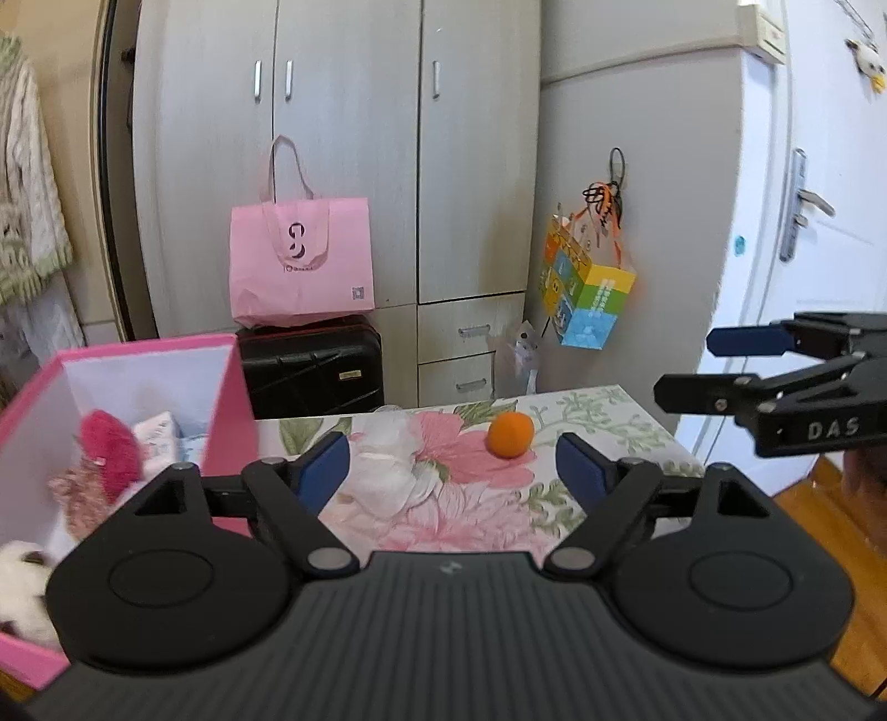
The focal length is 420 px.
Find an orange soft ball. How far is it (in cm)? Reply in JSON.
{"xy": [510, 434], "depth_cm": 35.7}
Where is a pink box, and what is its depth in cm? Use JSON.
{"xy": [231, 400], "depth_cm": 27.2}
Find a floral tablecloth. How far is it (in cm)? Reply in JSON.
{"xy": [477, 515], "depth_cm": 30.3}
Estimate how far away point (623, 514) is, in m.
0.074
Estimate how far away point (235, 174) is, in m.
0.794
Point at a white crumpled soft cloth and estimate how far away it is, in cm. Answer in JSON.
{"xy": [391, 471], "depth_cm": 29.4}
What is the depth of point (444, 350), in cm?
121.2
